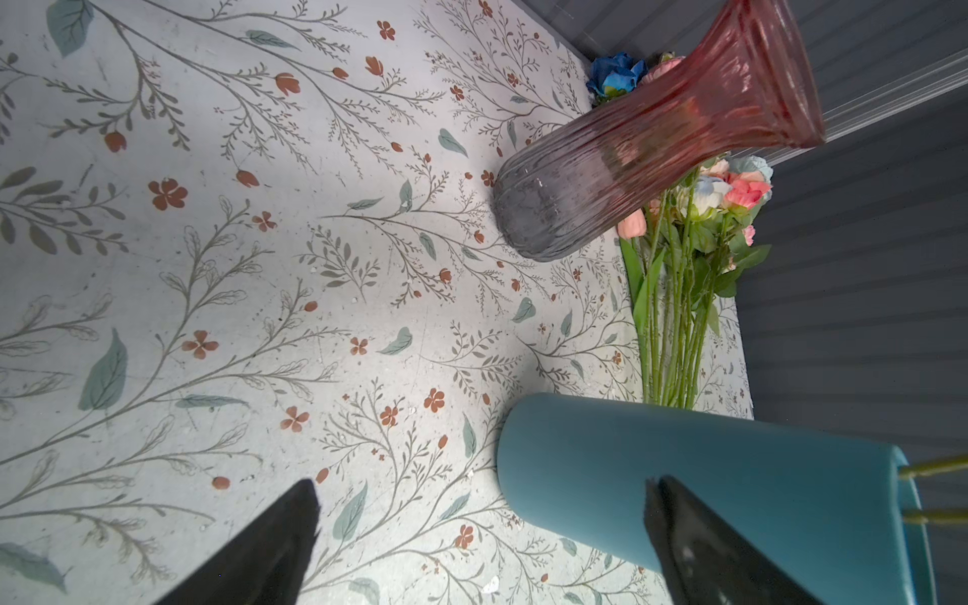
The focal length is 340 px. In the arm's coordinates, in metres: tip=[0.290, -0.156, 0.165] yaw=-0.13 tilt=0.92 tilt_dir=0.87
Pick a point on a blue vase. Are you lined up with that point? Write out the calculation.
Blue vase: at (811, 494)
Where the gripper would land if lowered straight down: (340, 448)
Error right in the picture ≈ 0.131 m
Error up in the picture ≈ -0.010 m
Picture right, in the arm's axes = (cos(yaw), sin(yaw)) = (cos(-0.13), sin(-0.13)) = (0.992, -0.130)
Picture up, in the arm's axes = (-sin(yaw), cos(yaw)) = (0.130, 0.992)
Move = error right × picture right + error up × picture up = 0.131 × (0.992, -0.130) + (-0.010) × (0.130, 0.992) = (0.129, -0.027) m
Target = tip + move = (0.290, -0.156) + (0.129, -0.027) = (0.419, -0.183) m
Length of the move = √(0.129² + (-0.027)²) = 0.132 m
Lined up (within 0.02 m)? 0.132 ≥ 0.02, so no
